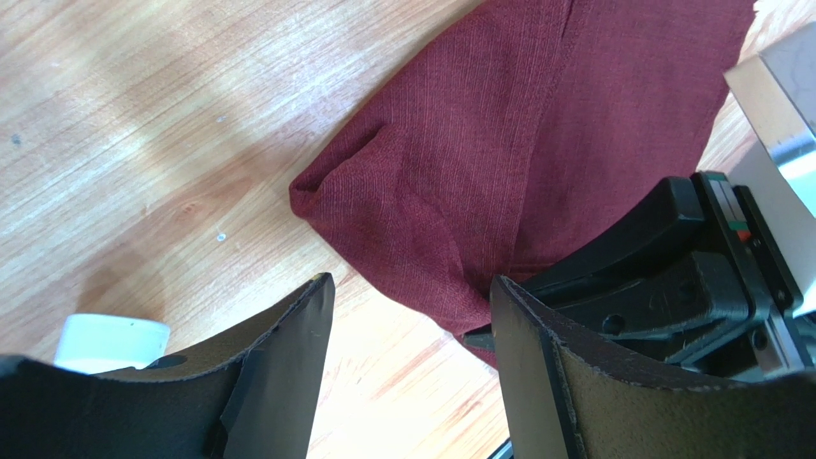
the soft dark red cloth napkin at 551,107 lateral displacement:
Right by 71 millimeters
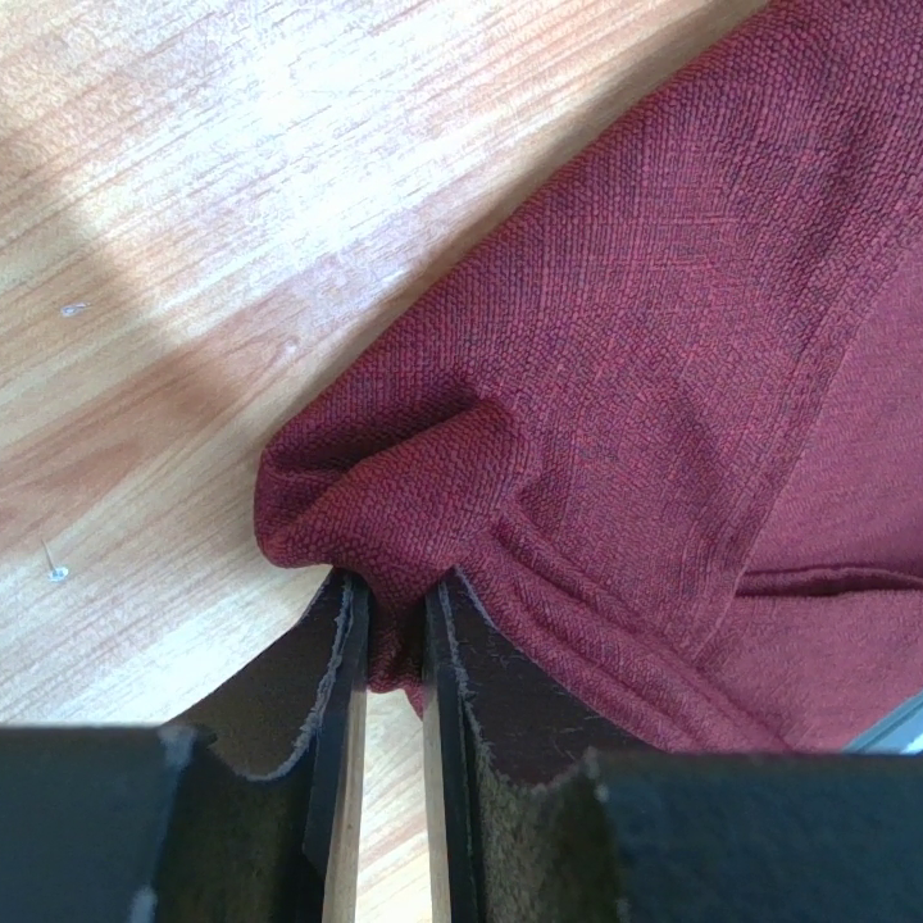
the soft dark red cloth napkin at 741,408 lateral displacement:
Right by 71 millimeters
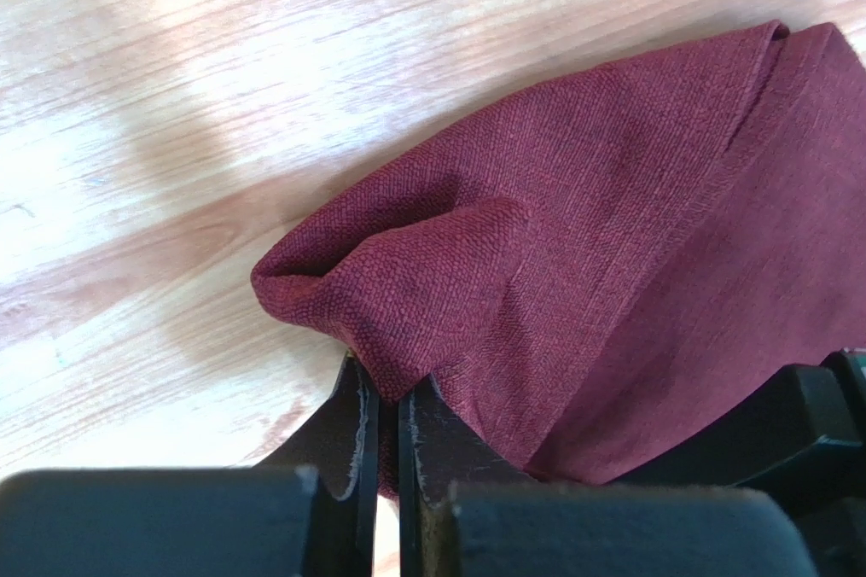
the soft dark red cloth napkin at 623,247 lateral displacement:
Right by 68 millimeters
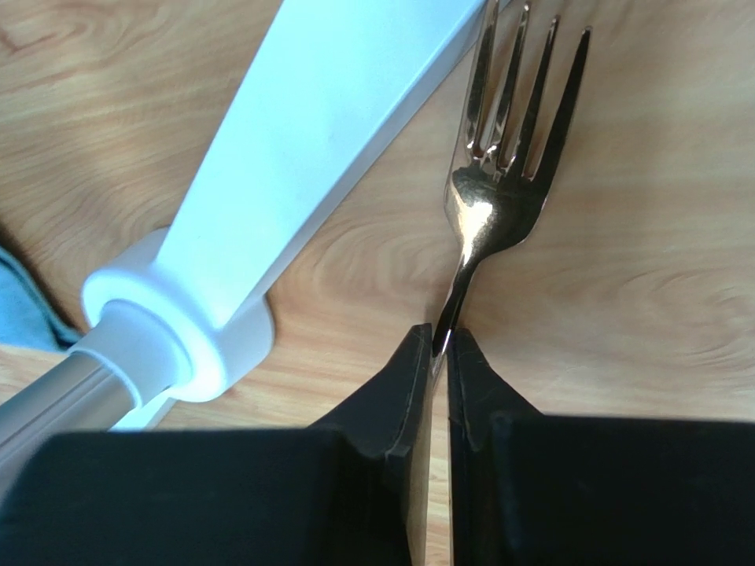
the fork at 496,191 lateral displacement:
Right by 13 millimeters
